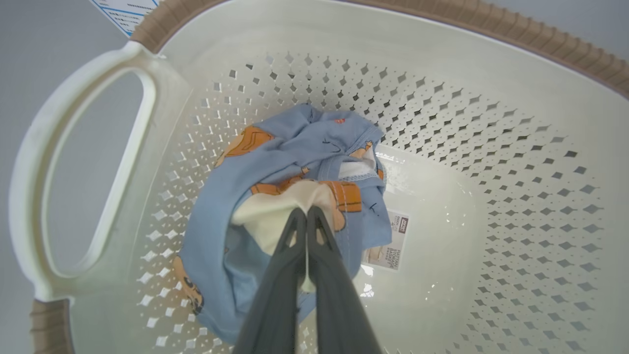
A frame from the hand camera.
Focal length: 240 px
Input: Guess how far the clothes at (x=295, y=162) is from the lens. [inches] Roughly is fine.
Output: 6 in
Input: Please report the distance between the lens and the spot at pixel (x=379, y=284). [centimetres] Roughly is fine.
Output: 21 cm
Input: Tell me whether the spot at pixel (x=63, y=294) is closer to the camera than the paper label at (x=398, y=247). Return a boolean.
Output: true
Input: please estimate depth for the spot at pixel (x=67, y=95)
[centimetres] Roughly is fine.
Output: 8 cm
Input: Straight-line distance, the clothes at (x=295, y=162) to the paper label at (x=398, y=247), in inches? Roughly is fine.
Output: 5 in
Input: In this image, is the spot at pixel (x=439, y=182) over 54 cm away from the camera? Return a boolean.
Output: false
